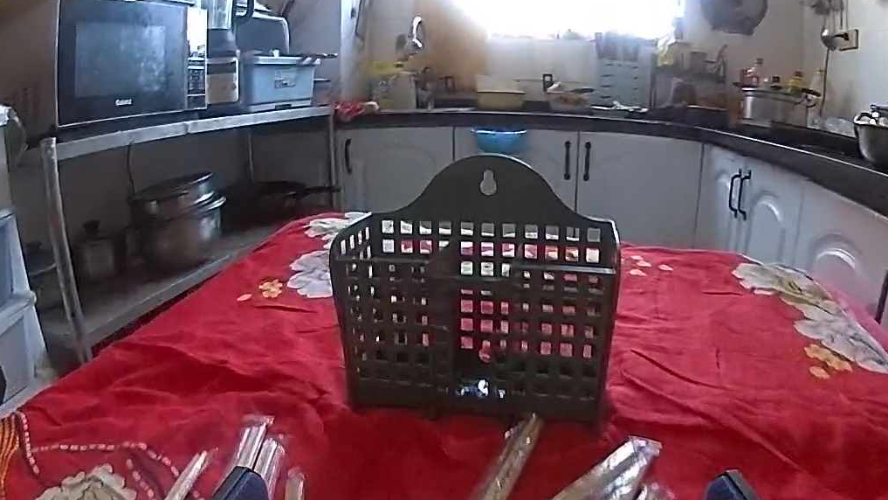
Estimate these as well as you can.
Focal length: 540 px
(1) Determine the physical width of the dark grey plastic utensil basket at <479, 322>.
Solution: Approximately 6.9 inches.
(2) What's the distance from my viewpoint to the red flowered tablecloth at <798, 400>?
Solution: Approximately 13.1 inches.
